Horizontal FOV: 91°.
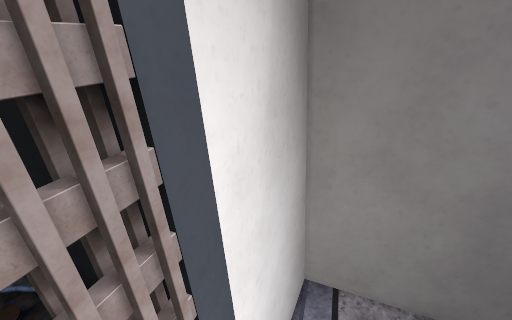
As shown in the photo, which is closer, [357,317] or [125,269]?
[125,269]

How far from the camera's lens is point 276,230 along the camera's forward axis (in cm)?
93.8

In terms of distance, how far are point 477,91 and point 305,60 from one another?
24.04 inches

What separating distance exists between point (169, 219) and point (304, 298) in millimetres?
1340

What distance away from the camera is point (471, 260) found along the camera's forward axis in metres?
1.109

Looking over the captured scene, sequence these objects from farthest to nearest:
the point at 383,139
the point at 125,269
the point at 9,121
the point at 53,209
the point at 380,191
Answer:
1. the point at 380,191
2. the point at 383,139
3. the point at 9,121
4. the point at 125,269
5. the point at 53,209

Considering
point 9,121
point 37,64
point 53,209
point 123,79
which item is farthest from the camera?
point 9,121

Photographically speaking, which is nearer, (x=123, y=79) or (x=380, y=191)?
(x=123, y=79)

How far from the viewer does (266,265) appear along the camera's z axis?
2.883 feet

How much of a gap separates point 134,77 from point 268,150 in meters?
0.496

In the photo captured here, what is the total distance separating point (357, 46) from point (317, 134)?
393 mm

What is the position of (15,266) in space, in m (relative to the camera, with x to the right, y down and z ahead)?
(-0.219, 0.097, 0.228)

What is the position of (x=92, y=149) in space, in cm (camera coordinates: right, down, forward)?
(-17.0, -1.1, 26.0)

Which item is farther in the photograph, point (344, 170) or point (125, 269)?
point (344, 170)

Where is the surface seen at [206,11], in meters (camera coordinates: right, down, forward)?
(-0.085, -0.255, 0.429)

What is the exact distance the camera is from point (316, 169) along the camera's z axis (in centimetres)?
124.6

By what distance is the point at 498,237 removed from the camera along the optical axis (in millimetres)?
1025

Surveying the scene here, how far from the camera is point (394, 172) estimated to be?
43.06 inches

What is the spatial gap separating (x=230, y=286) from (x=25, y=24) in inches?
24.63

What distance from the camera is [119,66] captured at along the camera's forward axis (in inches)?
10.89

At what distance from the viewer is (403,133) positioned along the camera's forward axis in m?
1.016

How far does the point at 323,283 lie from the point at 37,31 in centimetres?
169.8

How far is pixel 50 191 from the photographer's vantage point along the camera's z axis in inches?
10.16
